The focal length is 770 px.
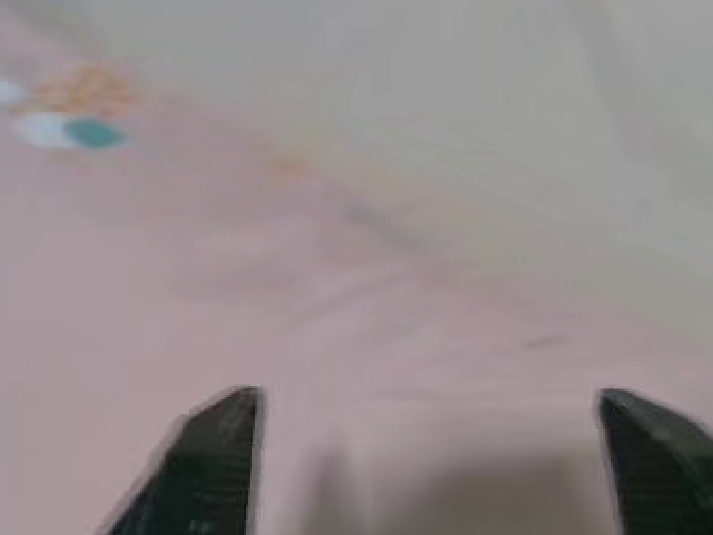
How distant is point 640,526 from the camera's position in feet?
0.30

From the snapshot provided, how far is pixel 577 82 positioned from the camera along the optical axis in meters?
0.37

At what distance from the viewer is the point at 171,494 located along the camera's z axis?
79 millimetres

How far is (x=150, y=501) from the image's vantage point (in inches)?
3.10

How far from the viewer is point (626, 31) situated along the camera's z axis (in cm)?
37.3

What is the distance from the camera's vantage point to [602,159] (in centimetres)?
34.2

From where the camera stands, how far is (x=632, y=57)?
0.36m

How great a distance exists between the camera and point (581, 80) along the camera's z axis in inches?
14.46

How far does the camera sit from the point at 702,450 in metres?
0.09

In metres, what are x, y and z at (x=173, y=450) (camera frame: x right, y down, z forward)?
(-0.022, 0.022, 0.089)
